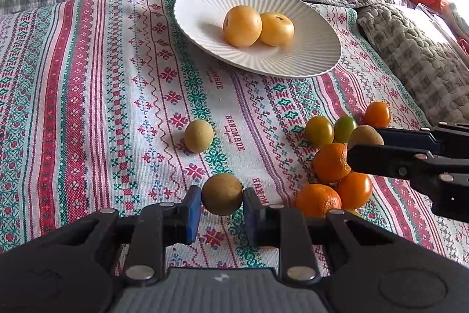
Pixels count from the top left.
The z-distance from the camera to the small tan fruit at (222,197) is 153 mm.
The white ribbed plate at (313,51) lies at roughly 318 mm from the camera.
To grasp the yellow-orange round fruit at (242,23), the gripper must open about 45 mm.
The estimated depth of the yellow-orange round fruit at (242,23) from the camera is 291 mm.
